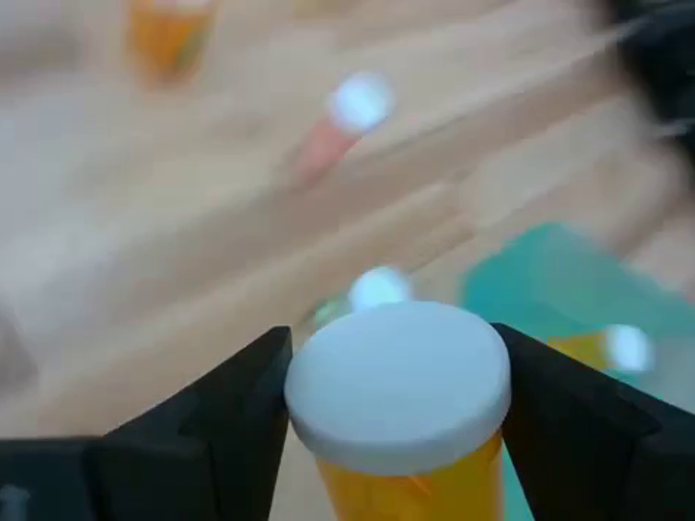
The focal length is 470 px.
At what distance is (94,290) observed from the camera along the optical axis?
0.705 feet

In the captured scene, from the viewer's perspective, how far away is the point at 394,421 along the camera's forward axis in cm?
7.9

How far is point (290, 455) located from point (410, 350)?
0.167m

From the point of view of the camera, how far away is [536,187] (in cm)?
36.3

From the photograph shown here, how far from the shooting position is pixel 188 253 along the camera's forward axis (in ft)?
0.778

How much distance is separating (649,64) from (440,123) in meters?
0.280

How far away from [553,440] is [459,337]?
26 millimetres

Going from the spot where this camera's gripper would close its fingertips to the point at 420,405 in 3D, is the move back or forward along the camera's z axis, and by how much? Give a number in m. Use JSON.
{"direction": "back", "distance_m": 0.028}

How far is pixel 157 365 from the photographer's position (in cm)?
21.9

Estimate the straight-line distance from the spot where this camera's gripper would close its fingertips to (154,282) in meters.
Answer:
0.157

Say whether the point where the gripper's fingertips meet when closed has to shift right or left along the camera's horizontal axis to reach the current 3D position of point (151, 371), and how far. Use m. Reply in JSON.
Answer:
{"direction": "left", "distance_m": 0.101}

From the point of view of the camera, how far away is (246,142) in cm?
26.6

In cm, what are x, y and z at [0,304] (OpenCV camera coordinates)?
(-14.9, 1.9, 19.8)

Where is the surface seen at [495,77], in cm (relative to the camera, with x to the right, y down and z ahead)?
(11.8, -14.6, 37.5)

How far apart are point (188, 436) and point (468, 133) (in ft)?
1.073

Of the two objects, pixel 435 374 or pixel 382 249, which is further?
pixel 382 249

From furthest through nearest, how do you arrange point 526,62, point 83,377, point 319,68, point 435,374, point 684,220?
point 684,220 > point 526,62 > point 319,68 > point 83,377 > point 435,374

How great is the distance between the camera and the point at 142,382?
0.703 ft

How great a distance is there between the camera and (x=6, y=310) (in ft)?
0.650

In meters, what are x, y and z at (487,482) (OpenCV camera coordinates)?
(0.026, 0.042, 0.087)

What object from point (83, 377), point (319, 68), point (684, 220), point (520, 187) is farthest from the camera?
point (684, 220)

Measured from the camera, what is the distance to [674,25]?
44.8 cm

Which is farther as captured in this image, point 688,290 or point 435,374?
point 688,290

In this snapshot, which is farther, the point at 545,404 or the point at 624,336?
the point at 624,336

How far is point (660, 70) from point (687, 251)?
18.1 centimetres

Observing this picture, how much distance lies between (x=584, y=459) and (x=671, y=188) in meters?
0.476

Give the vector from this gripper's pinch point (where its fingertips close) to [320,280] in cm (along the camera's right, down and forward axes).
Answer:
(-2.4, -0.9, 15.6)
